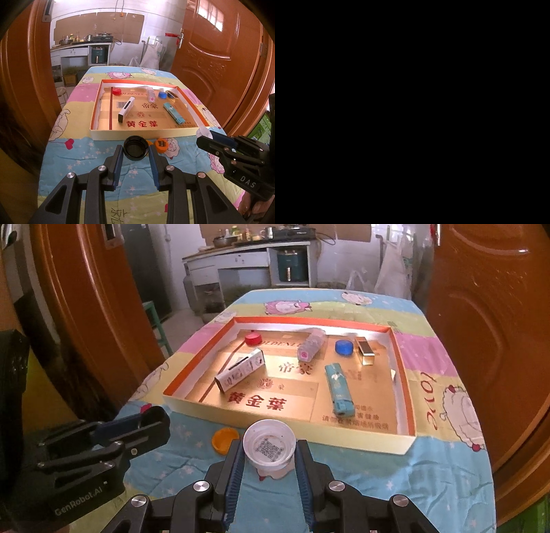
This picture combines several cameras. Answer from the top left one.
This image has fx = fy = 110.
Which is nearer to us in this shot, the red cap @ x=117, y=91 or the kitchen counter @ x=80, y=50? Format: JSON Answer: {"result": "red cap"}
Is the distance from the camera to the black bottle cap @ x=135, y=149 greater than the distance to the white box @ x=126, y=109? Format: JSON Answer: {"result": false}
For this image, determine the depth of the spot at pixel x=164, y=166. Measure in cm. Format: JSON Answer: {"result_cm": 8.2}
What's the distance to the spot at pixel x=106, y=173 from the camera position, in cm? Format: JSON Answer: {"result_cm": 7.6}
Assess if the blue cap @ x=162, y=95 is at a larger distance from the camera than the teal lighter @ x=173, y=115. Format: JSON Answer: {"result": true}
distance from camera to the cartoon-print quilt @ x=77, y=155, in cm? Format: JSON Answer: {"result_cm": 16.7}
From where the camera stands, is the spot at pixel x=116, y=114 or the spot at pixel x=201, y=173 closer? Format: JSON Answer: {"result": "spot at pixel x=201, y=173"}
